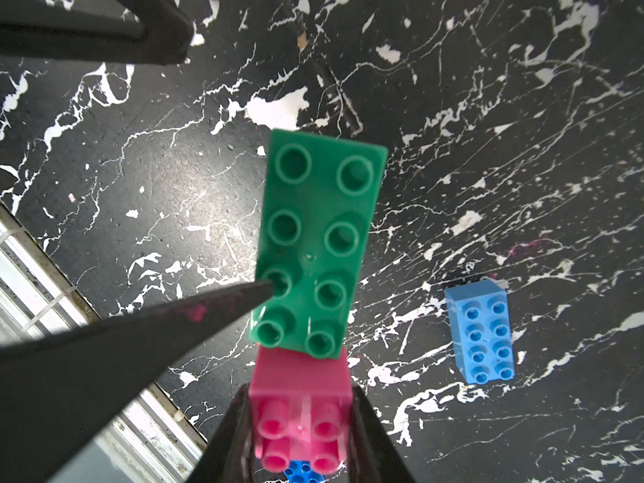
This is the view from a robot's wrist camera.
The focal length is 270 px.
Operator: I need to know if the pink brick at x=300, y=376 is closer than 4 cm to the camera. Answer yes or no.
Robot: No.
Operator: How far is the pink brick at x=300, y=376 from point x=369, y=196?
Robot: The estimated distance from point x=369, y=196 to the pink brick at x=300, y=376 is 5.6 cm.
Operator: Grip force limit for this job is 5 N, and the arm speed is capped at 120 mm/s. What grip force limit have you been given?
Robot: 5 N
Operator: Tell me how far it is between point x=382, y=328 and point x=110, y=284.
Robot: Measured point to point, point x=382, y=328 and point x=110, y=284 are 22.5 cm apart.
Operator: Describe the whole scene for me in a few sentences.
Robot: Green and pink studded toy bricks are in the middle of the view, with dark gripper fingers around the pink one. A light blue brick lies to the right on a black surface with white veins, and part of a bright blue brick shows at the bottom edge. A pale metallic-looking edge runs along the lower left.
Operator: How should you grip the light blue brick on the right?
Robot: By its opposite flat sides
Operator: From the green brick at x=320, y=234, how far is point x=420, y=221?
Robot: Between the green brick at x=320, y=234 and point x=420, y=221, the distance is 13.3 cm.
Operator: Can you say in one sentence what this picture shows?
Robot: Dark gripper fingers are around a pink toy brick next to a green one, above a black surface with white marbling where a light blue brick lies.
